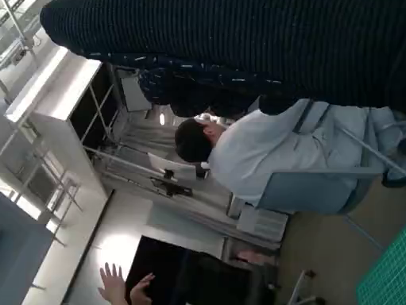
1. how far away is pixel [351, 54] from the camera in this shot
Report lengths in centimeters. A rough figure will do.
about 7 centimeters
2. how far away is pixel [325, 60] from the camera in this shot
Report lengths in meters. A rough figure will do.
about 0.08 meters
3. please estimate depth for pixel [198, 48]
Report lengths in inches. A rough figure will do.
about 3 inches
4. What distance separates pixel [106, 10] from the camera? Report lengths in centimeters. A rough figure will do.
about 9 centimeters
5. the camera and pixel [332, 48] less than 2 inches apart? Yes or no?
no
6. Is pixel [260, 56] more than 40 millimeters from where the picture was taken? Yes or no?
yes
